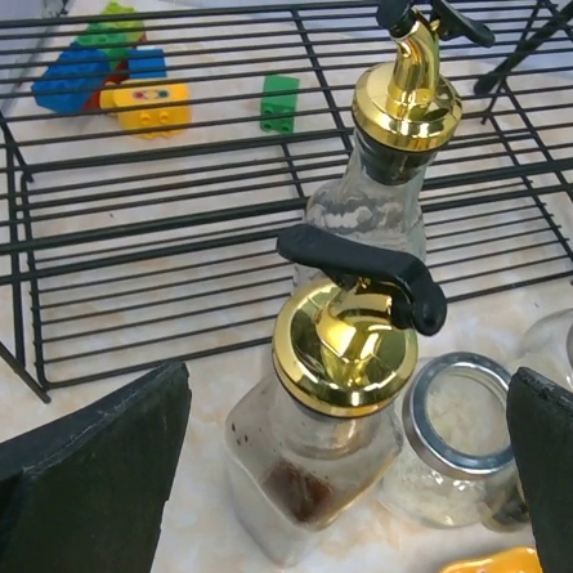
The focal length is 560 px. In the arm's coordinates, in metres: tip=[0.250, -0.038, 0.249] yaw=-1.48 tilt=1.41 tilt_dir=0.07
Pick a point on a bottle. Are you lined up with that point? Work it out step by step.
Bottle: pixel (407, 106)
Going straight down, the gripper lands at: (342, 381)
Error right in the image ≈ 0.016 m
Error up in the image ≈ 0.081 m
Image right, in the arm's axes = (cos(yaw), sin(yaw)) = (cos(-1.48), sin(-1.48)) = (0.091, -0.996)
Image up, in the arm's axes = (-sin(yaw), cos(yaw)) = (0.996, 0.091)
Move = error right × image right + error up × image up = 0.016 × (0.091, -0.996) + 0.081 × (0.996, 0.091) = (0.082, -0.009) m
Target = tip + move = (0.250, -0.038) + (0.082, -0.009) = (0.332, -0.047) m
Distance to move = √(0.082² + (-0.009)²) = 0.082 m
Lined up (within 0.02 m)? 0.082 ≥ 0.02, so no
